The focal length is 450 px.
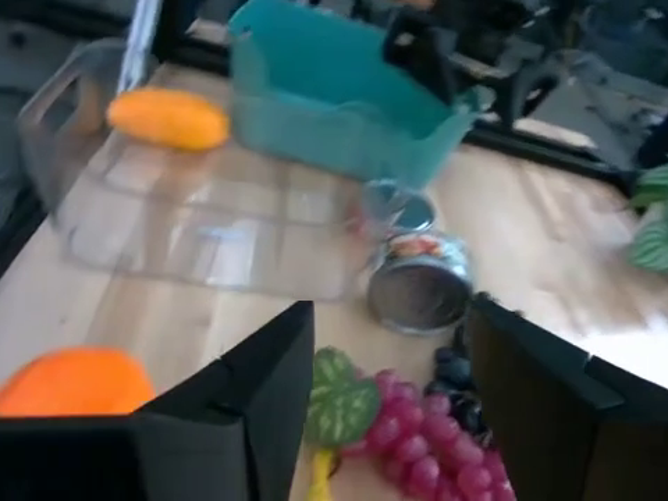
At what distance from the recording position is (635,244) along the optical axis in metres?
0.507

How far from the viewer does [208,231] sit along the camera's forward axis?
1.321 ft

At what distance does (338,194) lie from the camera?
499mm

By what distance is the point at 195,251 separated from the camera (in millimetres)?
382

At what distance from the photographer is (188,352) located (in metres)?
0.314

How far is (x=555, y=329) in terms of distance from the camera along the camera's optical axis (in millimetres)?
434

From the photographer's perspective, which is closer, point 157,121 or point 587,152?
point 157,121

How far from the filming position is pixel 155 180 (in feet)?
1.417

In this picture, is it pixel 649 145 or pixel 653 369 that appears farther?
pixel 649 145

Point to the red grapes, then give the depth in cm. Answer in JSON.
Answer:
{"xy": [400, 426], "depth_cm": 26.1}

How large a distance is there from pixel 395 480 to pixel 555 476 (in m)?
0.229

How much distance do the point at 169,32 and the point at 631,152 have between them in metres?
3.766

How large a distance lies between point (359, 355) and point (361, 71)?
39.9 cm

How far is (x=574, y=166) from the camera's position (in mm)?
719

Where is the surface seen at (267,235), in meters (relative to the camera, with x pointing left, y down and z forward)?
(0.060, -0.013, 0.419)

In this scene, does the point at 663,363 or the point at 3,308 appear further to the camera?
the point at 663,363

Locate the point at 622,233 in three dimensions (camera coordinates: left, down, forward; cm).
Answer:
(-40.8, -2.5, 61.9)

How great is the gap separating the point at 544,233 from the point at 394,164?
0.222 m
